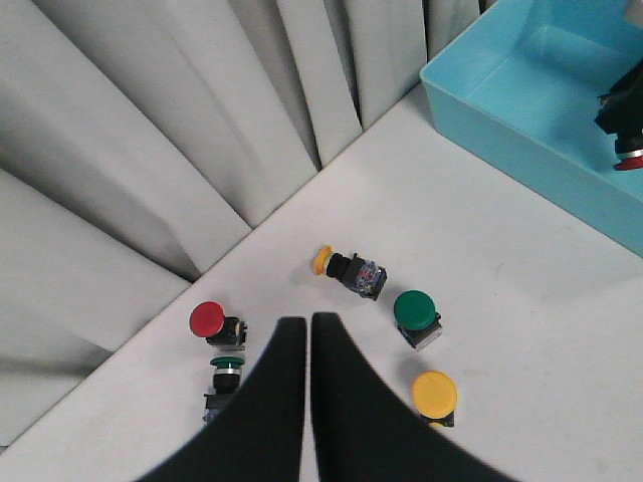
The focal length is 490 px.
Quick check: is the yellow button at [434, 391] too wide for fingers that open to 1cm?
Yes
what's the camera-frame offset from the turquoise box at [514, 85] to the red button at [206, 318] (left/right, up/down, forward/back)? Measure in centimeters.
Left 36.9cm, then down 27.6cm, then back 11.7cm
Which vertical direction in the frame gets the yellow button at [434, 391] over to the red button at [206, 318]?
Up
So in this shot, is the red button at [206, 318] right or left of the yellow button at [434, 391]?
Left
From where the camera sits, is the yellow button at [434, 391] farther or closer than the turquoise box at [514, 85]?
Closer
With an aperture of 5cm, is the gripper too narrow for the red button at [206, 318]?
No
